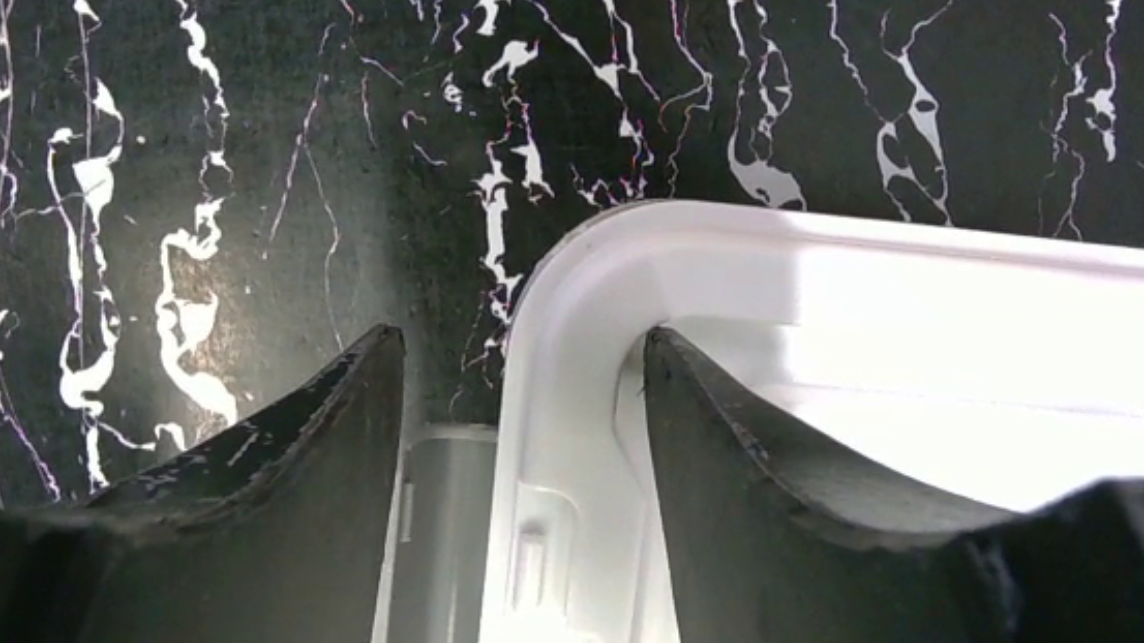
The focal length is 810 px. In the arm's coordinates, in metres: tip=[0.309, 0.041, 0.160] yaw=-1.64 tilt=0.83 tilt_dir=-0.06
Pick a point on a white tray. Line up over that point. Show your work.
White tray: pixel (787, 298)
Spot straight below the gripper: (536, 282)
Error right in the image ≈ 0.046 m
Error up in the image ≈ 0.009 m
Image right, in the arm's axes = (cos(yaw), sin(yaw)) = (cos(-1.64), sin(-1.64)) = (-0.069, -0.998)
Image up, in the arm's axes = (-sin(yaw), cos(yaw)) = (0.998, -0.069)
Move = error right × image right + error up × image up = 0.046 × (-0.069, -0.998) + 0.009 × (0.998, -0.069) = (0.006, -0.047) m
New position = tip + move = (0.309, 0.041) + (0.006, -0.047) = (0.315, -0.006) m
Distance to move = √(0.006² + (-0.047)²) = 0.047 m
Lined up already (within 0.02 m)? 0.047 ≥ 0.02, so no
